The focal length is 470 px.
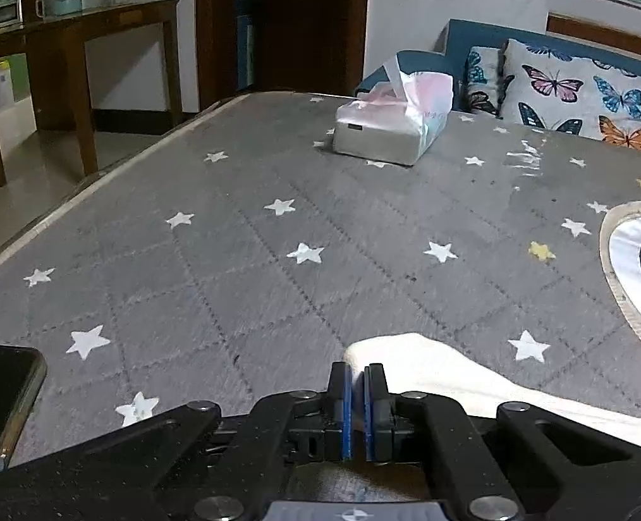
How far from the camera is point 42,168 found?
2159 mm

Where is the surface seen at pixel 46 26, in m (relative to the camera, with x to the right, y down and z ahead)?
(-1.139, -0.941, 1.508)

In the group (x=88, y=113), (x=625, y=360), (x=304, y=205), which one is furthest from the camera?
(x=88, y=113)

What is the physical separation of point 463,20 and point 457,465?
6.733 feet

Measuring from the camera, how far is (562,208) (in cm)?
37.0

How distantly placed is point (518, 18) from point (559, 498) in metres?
2.079

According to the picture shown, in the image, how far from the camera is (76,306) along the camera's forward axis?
25.7cm

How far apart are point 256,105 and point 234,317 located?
1.370ft

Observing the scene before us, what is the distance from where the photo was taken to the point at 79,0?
6.847 ft

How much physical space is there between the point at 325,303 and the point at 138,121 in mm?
2616

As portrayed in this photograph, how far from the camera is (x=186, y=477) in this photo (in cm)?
7.2

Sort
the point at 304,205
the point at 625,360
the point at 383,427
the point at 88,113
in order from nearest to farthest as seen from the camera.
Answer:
1. the point at 383,427
2. the point at 625,360
3. the point at 304,205
4. the point at 88,113

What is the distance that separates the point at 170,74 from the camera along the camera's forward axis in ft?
7.438

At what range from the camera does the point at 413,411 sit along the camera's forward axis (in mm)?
106

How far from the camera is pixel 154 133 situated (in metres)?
2.519

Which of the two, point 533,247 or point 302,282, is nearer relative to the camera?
point 302,282

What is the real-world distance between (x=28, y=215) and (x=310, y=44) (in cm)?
164.6

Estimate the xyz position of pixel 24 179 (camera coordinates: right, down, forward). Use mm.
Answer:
(-1530, -411, 2052)

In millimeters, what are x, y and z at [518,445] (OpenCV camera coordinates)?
(38, 36, 81)

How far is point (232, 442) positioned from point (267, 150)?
15.99 inches

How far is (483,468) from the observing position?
70 mm

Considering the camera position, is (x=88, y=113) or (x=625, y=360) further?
(x=88, y=113)

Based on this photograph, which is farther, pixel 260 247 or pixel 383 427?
pixel 260 247
